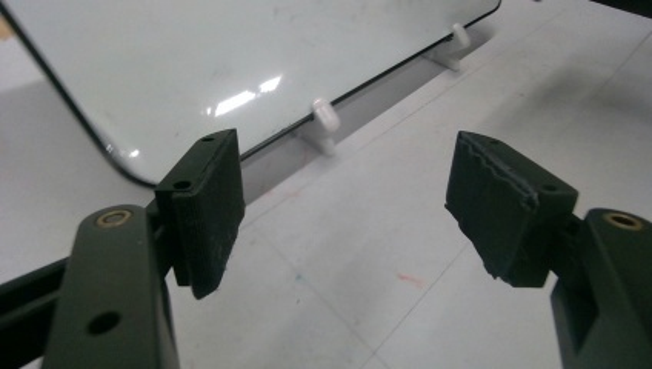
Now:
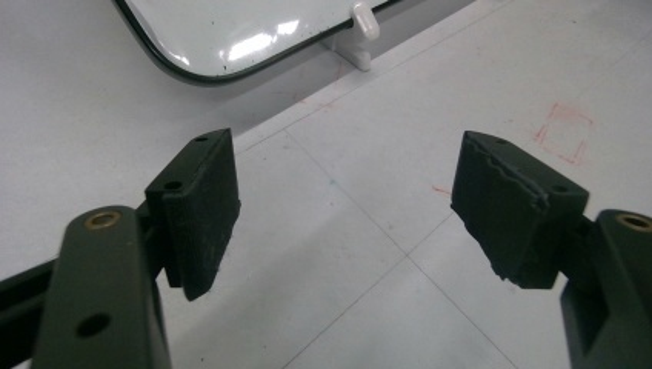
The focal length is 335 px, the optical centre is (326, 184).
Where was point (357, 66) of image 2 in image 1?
[322, 152]
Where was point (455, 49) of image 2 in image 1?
[415, 129]
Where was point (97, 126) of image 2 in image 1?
[63, 233]
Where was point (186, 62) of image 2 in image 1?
[151, 173]
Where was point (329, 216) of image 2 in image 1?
[297, 315]
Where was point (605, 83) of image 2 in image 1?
[555, 153]
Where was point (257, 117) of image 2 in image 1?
hidden
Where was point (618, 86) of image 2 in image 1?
[568, 155]
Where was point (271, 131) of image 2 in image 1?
hidden
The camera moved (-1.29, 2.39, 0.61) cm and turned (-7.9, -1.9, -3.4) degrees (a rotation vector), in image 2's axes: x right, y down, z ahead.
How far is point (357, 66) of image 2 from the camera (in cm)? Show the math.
In image 1: (322, 152)
Lens distortion: small
Corrected for the turn = (322, 152) rotated by (7.9, 1.9, 3.4) degrees = (337, 105)
Shift in y = 105 − 66 = 39 px
Pixels from centre = 105 − 184 = -79 px
Depth = (focal length × move down − pixels from centre × move ahead) ÷ shift = (335 × 2.39 − (-79) × 0.61) ÷ 39 = (800.65 − (-48.19)) ÷ 39 = 848.84 ÷ 39 = 21.8 cm
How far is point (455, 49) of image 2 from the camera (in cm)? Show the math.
In image 1: (415, 129)
Lens distortion: small
Corrected for the turn = (415, 129) rotated by (7.9, 1.9, 3.4) degrees = (435, 85)
Shift in y = 85 − 49 = 36 px
Pixels from centre = 85 − 184 = -99 px
Depth = (focal length × move down − pixels from centre × move ahead) ÷ shift = (335 × 2.39 − (-99) × 0.61) ÷ 36 = (800.65 − (-60.39)) ÷ 36 = 861.04 ÷ 36 = 23.9 cm
